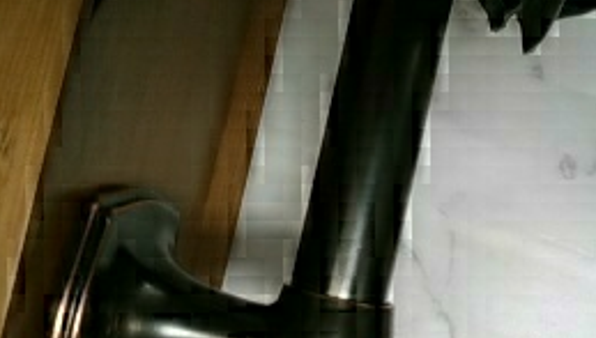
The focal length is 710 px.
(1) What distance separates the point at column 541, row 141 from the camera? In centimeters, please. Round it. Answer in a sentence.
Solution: It's about 22 cm away.
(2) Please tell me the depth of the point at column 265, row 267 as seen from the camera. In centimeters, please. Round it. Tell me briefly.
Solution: Maybe 24 cm.
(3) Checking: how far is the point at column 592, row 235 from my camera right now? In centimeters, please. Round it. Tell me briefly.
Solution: Somewhere near 22 cm.
